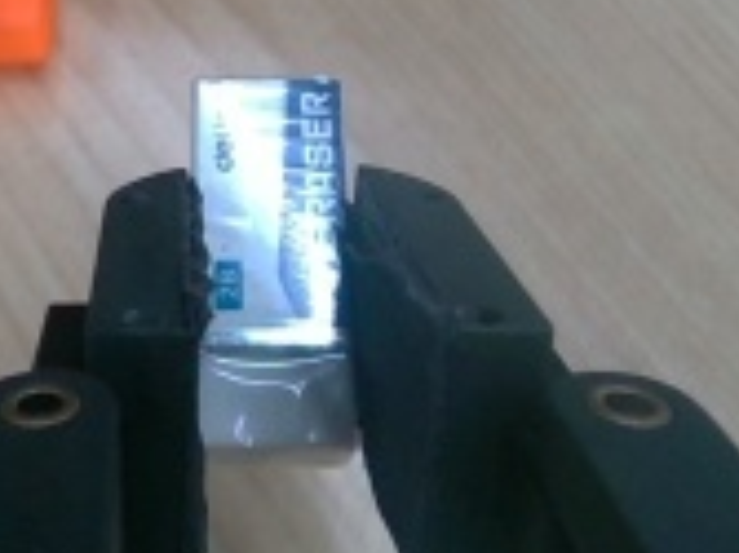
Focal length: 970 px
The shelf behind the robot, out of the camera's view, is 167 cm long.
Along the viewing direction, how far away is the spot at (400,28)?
17.7 centimetres
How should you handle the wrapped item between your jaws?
Grip it gently but firmly by its sides so that it doesn't slip or get squashed.
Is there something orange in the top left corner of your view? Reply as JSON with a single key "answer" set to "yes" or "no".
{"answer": "yes"}
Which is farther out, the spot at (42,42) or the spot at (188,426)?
the spot at (42,42)
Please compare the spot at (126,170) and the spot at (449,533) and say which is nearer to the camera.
the spot at (449,533)
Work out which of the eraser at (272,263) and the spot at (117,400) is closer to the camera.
the spot at (117,400)
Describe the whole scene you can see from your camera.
Two dark gripper jaws are on either side of a small item in shiny printed wrapping, above a light, wood-grained surface. Part of a bright orange object shows in the top left corner. The picture is rather blurry.
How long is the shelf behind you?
167 cm
